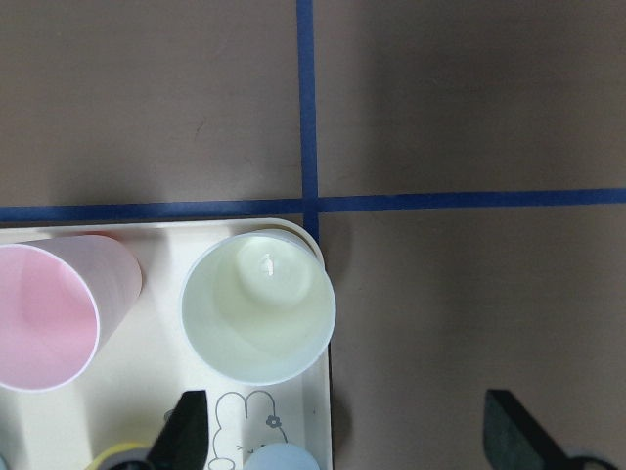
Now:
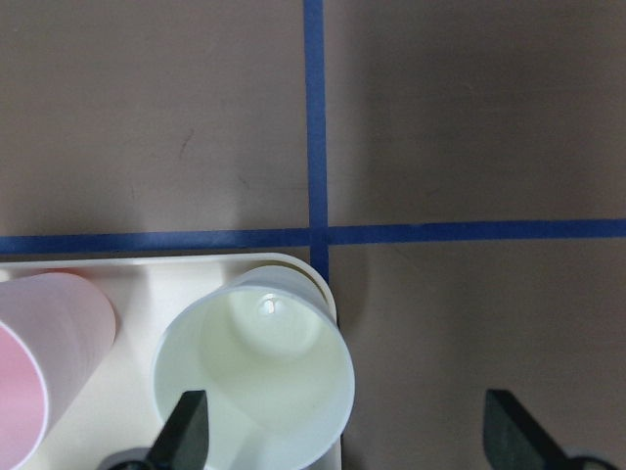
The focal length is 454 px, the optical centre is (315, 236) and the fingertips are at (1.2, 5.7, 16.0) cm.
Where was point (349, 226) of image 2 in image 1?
[336, 197]
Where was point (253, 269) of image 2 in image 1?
[256, 231]
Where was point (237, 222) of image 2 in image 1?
[242, 194]
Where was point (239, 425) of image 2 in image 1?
[244, 351]
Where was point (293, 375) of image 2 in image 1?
[289, 319]
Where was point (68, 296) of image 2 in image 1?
[106, 251]
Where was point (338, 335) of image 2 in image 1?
[326, 281]
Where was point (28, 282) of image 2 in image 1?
[74, 240]
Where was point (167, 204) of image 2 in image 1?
[184, 178]
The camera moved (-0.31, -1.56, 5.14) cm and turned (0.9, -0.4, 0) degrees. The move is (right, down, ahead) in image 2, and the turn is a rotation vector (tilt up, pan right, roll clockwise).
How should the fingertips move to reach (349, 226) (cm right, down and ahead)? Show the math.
In image 1: (336, 197)
Lens distortion: small
With the camera's turn undone = (336, 197) rotated by (-0.9, 0.4, 0) degrees = (339, 204)
Parallax in y = 204 - 226 = -22 px
Pixels from centre = 204 - 236 = -32 px
Depth = (focal length * move down - pixels from centre * move ahead) / parallax = (454 * (-1.56) - (-32) * 5.14) / (-22) = (-708.24 - (-164.48)) / (-22) = -543.76 / (-22) = 24.7 cm
Right of the camera = (x - centre x) * depth / focal length = (349 - 315) * 24.7 / 454 = 1.8 cm
Down from the camera = (y - centre y) * depth / focal length = (226 - 236) * 24.7 / 454 = -0.5 cm
Offset = (right, down, depth) - fingertips = (1.8, -0.5, 24.7) - (1.2, 5.7, 16.0) = (0.6, -6.2, 8.7) cm
Between the fingers? no
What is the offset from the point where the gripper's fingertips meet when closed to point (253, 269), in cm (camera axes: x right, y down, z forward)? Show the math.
In image 1: (256, 231)
Lens distortion: small
With the camera's turn undone = (256, 231) rotated by (-0.9, 0.4, 0) degrees = (259, 238)
Parallax in y = 238 - 269 = -31 px
Pixels from centre = 238 - 236 = 2 px
Depth = (focal length * move down - pixels from centre * move ahead) / parallax = (454 * (-1.56) - 2 * 5.14) / (-31) = (-708.24 - 10.28) / (-31) = -718.52 / (-31) = 23.2 cm
Right of the camera = (x - centre x) * depth / focal length = (253 - 315) * 23.2 / 454 = -3.2 cm
Down from the camera = (y - centre y) * depth / focal length = (269 - 236) * 23.2 / 454 = 1.7 cm
Offset = (right, down, depth) - fingertips = (-3.2, 1.7, 23.2) - (1.2, 5.7, 16.0) = (-4.4, -4.0, 7.2) cm
Between the fingers? no
